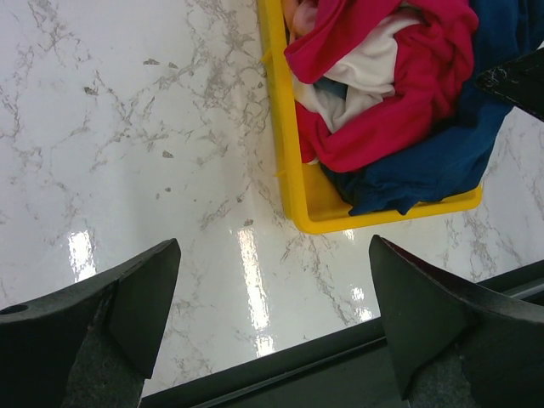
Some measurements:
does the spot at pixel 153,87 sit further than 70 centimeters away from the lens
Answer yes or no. no
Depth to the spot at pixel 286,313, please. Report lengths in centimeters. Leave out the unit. 35.5
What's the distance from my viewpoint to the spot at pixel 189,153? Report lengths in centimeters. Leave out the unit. 32.8
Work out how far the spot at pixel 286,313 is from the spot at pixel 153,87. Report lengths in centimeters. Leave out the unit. 26.5
